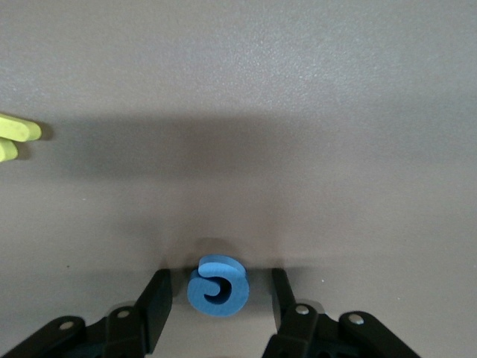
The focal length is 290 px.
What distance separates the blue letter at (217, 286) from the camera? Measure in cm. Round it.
Around 15cm
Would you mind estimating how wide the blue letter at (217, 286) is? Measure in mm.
Around 31mm
